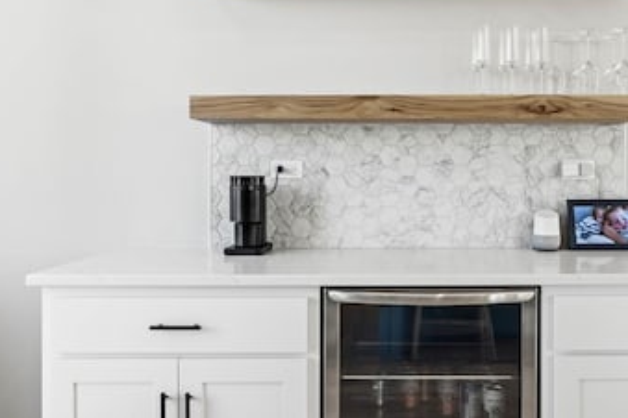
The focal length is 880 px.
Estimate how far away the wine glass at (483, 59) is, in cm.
300.2
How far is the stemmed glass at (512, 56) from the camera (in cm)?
299.8
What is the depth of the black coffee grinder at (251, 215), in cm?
285.5
